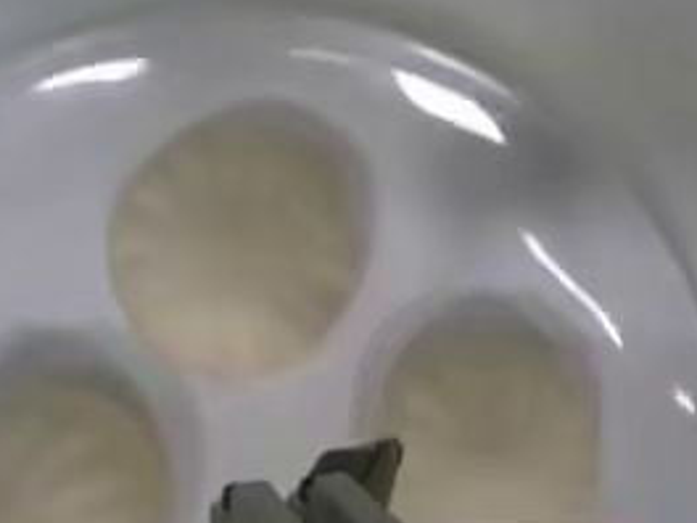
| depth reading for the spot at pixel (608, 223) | 292 mm |
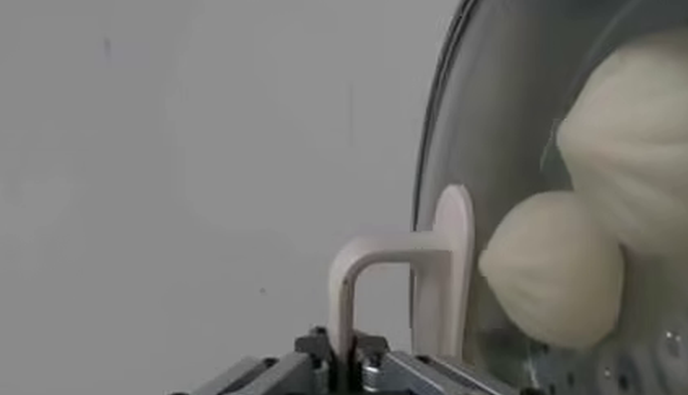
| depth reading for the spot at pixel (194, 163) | 487 mm |
